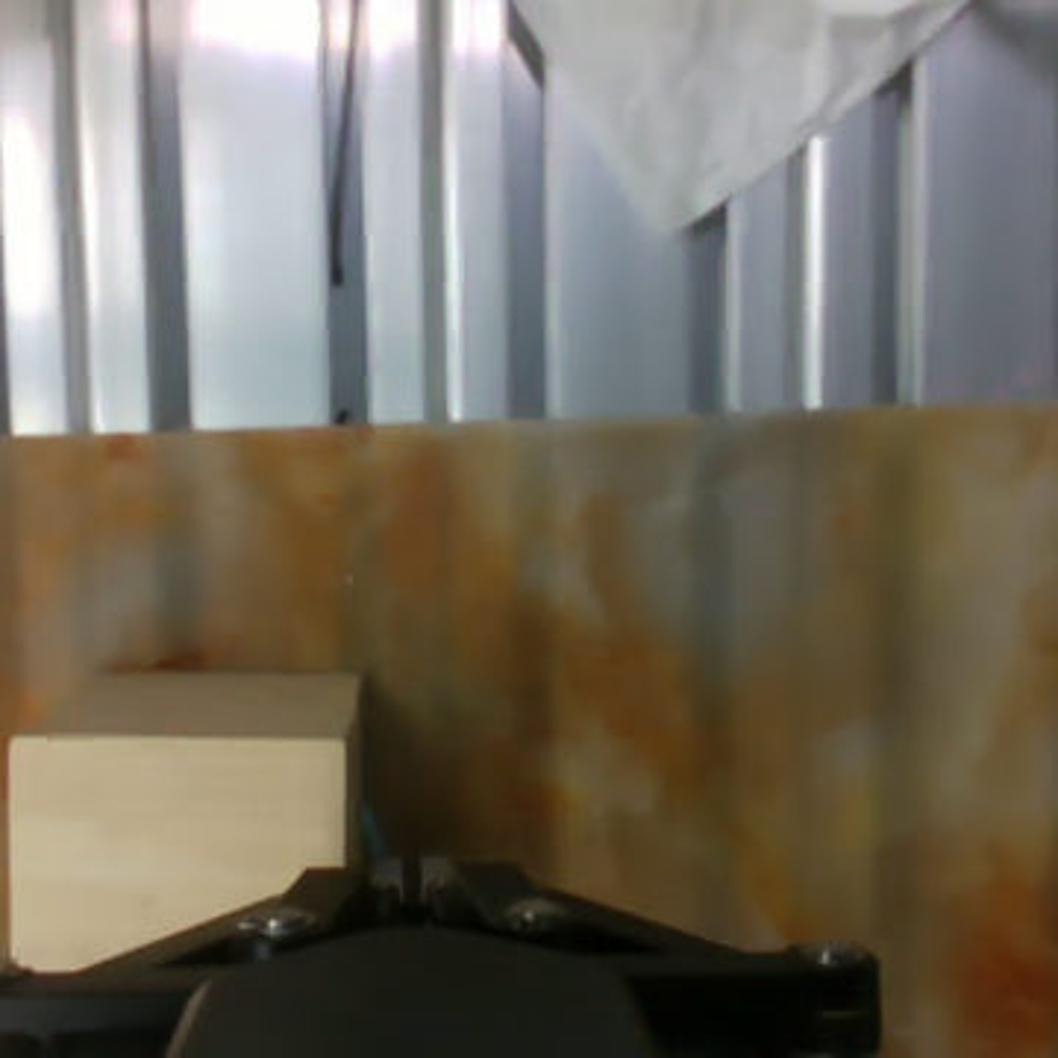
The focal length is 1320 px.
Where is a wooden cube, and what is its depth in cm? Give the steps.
Location: (183, 777)
Edges: (10, 821), (357, 821)
Size in the image = 357 - 10 = 347 px
True size ~ 5.7 cm
Distance from the camera = focal length * true size / size in the image = 1320 * 5.7 / 347 = 21.7 cm
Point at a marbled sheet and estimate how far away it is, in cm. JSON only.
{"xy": [877, 677], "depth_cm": 29.8}
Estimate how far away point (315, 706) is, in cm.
24.7
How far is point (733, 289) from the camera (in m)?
0.294
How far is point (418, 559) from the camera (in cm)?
29.6
